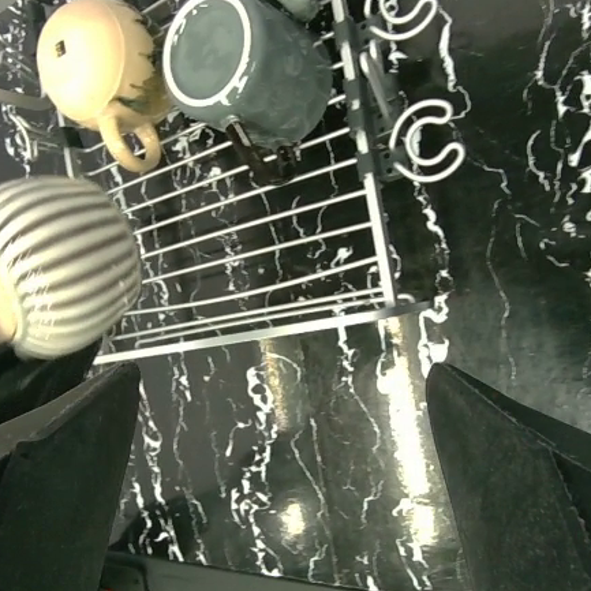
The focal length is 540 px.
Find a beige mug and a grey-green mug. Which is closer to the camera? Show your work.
Beige mug: pixel (98, 77), depth ≈ 39.8 cm
Grey-green mug: pixel (247, 73), depth ≈ 32.1 cm
Comparison: 32.1 < 39.8
Answer: grey-green mug
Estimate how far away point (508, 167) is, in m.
0.37
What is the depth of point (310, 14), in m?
0.36
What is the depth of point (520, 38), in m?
0.36
